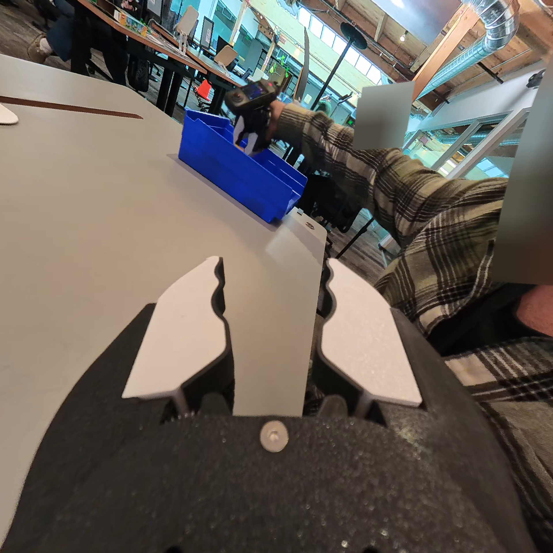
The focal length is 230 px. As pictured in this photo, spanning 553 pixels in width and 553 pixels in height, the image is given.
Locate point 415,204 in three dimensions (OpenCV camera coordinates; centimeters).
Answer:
(26.1, -13.4, 43.6)

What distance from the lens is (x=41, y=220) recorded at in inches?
9.80

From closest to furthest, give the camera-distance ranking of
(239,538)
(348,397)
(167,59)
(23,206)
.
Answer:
1. (239,538)
2. (348,397)
3. (23,206)
4. (167,59)

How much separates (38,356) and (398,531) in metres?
0.238

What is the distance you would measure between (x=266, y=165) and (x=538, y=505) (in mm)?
735

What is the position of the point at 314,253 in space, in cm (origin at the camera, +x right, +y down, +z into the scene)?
(9.5, -5.9, 58.5)

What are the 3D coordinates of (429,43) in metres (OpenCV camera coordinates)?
(2.029, -3.092, 3.081)

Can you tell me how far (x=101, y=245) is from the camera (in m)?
0.267

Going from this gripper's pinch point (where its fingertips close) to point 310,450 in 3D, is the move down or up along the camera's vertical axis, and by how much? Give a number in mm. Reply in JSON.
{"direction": "down", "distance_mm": 45}

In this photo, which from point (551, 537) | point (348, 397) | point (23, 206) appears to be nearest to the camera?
point (348, 397)

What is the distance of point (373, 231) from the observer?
485.7 centimetres

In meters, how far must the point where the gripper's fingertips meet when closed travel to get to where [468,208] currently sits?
0.355

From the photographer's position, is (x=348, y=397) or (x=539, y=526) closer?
(x=348, y=397)

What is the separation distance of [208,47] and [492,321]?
467.6 centimetres

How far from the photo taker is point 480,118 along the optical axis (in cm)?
373.5

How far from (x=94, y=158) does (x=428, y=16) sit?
4.572 metres

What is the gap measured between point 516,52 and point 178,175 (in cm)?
579.8

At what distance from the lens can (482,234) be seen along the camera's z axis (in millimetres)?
306

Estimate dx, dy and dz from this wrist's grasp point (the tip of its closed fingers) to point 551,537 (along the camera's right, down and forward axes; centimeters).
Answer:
(17.5, 17.5, 0.3)

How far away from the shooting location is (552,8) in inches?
96.76

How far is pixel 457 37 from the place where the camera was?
275.9 cm

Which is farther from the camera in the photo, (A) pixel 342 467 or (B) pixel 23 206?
(B) pixel 23 206

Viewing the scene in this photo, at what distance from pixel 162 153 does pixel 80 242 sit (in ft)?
1.163

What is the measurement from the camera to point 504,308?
10.24 inches

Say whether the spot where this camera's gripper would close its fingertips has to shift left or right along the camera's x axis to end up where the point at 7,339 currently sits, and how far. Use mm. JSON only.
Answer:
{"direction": "left", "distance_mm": 196}

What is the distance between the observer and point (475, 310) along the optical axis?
0.269 m
